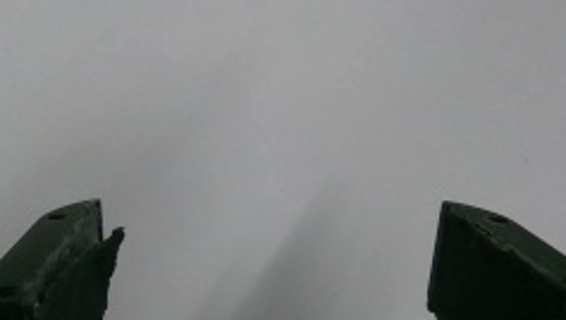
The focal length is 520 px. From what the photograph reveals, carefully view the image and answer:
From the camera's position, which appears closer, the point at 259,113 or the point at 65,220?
the point at 65,220

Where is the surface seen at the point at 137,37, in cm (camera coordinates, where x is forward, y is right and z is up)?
(18.7, -5.3, 4.4)

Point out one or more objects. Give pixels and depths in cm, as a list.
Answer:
- bare white counter [197, 70]: 18.5 cm

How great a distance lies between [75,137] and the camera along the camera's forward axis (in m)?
0.162

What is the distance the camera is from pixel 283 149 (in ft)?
0.574

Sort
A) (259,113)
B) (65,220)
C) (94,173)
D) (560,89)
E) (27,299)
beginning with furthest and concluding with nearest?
1. (560,89)
2. (259,113)
3. (94,173)
4. (65,220)
5. (27,299)

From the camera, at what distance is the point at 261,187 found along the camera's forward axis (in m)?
0.166

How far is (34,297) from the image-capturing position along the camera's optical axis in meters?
0.064

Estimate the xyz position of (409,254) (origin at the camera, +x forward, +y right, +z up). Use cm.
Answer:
(16.5, 3.9, -3.0)

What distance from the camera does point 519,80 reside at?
213 mm

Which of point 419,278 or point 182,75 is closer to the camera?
point 419,278

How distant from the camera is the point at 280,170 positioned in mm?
171

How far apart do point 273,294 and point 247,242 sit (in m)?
0.018

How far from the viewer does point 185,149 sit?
16.7 cm

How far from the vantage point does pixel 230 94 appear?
0.597 ft

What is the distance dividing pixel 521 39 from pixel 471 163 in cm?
6.9

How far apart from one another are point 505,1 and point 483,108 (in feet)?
0.199
